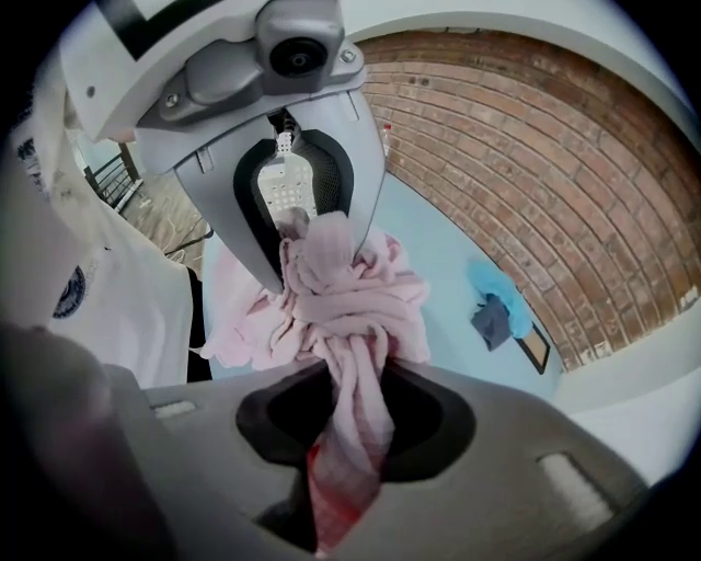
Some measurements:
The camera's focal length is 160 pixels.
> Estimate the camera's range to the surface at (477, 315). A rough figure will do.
13 in
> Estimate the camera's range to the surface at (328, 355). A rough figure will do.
4 in
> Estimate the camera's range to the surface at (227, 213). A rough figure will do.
3 in
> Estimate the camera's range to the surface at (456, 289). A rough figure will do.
15 in
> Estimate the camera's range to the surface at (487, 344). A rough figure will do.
12 in
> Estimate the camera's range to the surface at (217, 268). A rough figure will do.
13 in
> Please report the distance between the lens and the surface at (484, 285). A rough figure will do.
15 in
